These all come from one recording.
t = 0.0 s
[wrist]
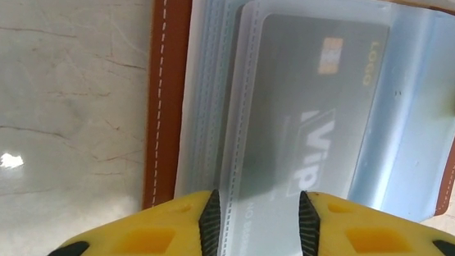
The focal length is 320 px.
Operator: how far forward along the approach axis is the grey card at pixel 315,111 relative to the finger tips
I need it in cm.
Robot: 2
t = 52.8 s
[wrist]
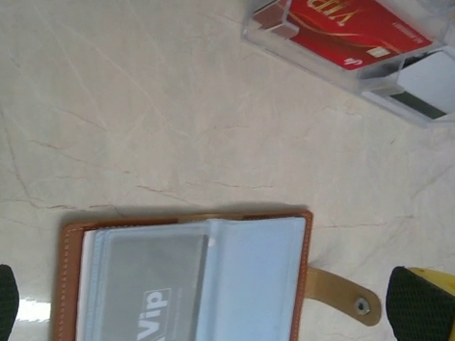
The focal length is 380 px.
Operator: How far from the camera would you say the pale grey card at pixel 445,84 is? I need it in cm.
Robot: 25
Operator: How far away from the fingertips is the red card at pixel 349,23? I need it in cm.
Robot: 16
